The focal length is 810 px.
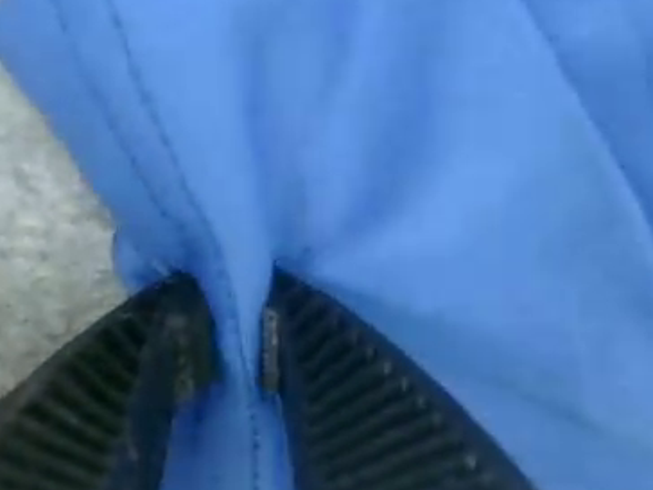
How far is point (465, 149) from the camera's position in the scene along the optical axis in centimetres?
11.8

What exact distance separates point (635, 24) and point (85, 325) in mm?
87

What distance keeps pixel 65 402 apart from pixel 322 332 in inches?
1.32

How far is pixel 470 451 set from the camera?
94mm

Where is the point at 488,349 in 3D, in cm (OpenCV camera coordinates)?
(2.5, 1.6, 13.1)

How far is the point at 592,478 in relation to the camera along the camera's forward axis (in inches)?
5.52

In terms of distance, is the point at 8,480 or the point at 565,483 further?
the point at 565,483

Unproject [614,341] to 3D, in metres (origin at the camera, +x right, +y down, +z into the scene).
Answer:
(0.044, 0.014, 0.132)

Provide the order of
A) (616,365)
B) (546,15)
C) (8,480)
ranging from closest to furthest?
(8,480), (546,15), (616,365)

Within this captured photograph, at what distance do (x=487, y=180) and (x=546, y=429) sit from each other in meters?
0.04

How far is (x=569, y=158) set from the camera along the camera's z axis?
0.12 m

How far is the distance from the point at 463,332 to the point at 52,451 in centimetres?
6.5

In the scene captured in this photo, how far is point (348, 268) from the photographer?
0.12m

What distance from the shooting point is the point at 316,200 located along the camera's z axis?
0.387 ft

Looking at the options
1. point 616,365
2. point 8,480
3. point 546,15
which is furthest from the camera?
point 616,365

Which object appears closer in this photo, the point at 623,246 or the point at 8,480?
the point at 8,480

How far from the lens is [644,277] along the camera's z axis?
0.421ft

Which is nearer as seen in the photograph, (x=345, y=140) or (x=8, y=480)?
(x=8, y=480)

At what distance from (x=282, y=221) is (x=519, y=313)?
40 millimetres

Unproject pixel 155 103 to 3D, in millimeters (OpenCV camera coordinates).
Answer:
(-21, -18, 99)

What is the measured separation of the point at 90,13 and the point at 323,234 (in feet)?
0.15

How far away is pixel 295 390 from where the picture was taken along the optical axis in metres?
0.10

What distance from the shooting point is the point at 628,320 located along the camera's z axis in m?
0.13
